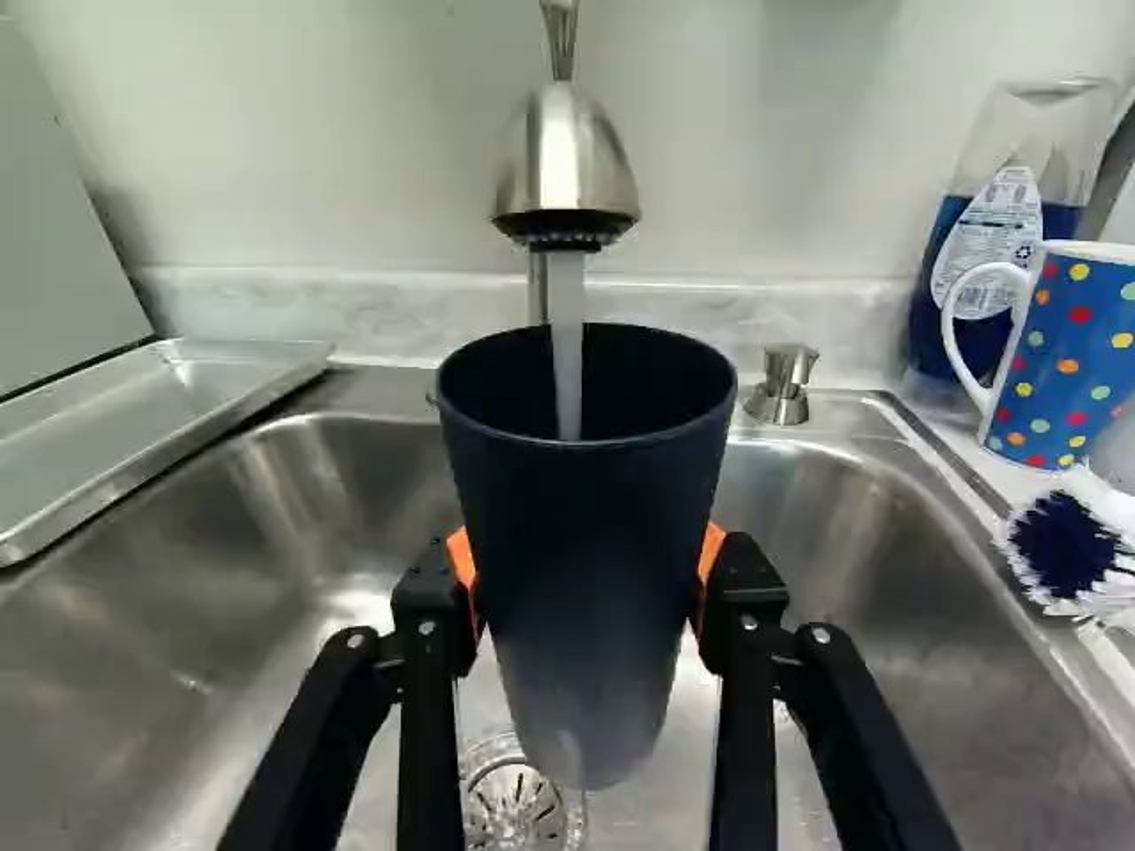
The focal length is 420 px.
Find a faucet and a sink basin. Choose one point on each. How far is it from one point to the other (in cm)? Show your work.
Faucet: pixel (777, 399), depth ~ 35.6 cm
Sink basin: pixel (164, 637), depth ~ 29.3 cm
Difference in the image plane ~ 49.5 cm
Depth difference = 35.6 - 29.3 = 6.3 cm
Straight-line distance = sqrt(difference in the image plane**2 + depth difference**2) = sqrt(49.5**2 + 6.3**2) = 49.9 cm
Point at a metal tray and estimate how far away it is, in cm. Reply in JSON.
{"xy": [164, 380], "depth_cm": 43.3}
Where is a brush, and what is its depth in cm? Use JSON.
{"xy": [1070, 545], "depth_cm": 20.5}
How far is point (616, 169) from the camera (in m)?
0.131
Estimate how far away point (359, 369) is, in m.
0.460
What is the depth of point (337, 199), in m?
0.431
